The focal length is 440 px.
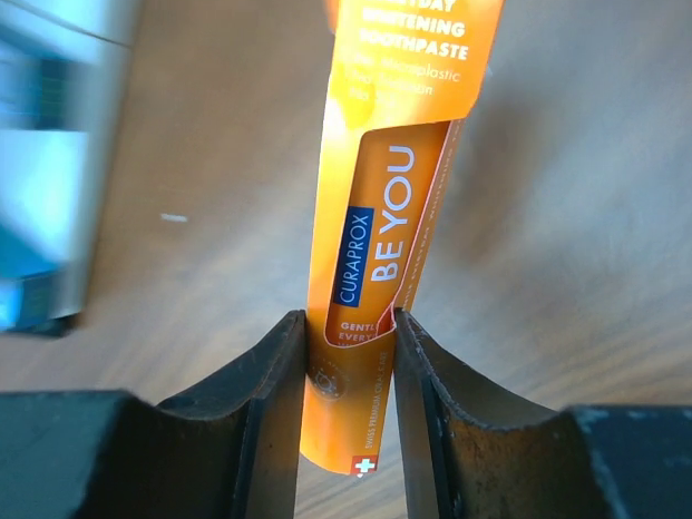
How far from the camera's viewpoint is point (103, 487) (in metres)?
0.03

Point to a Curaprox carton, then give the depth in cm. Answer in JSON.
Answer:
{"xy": [373, 216], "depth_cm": 11.5}

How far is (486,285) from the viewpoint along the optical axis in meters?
0.24

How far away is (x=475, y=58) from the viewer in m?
0.10

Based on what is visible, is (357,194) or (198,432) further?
(357,194)

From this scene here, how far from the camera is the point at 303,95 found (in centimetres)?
25.8

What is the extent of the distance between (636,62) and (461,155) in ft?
0.28

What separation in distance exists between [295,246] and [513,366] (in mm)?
148

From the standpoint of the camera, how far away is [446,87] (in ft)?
0.32

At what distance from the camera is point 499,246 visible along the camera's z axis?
230mm

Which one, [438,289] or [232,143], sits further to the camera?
[232,143]

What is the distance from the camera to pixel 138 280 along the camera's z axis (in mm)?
350

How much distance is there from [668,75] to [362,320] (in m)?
0.18

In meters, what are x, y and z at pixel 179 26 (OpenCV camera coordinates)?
(-0.107, -0.150, 0.283)

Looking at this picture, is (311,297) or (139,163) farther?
(139,163)

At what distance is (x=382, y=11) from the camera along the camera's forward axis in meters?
0.09

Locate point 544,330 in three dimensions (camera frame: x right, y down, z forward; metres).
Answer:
(0.106, 0.038, 0.230)

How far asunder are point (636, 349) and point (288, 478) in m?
0.20
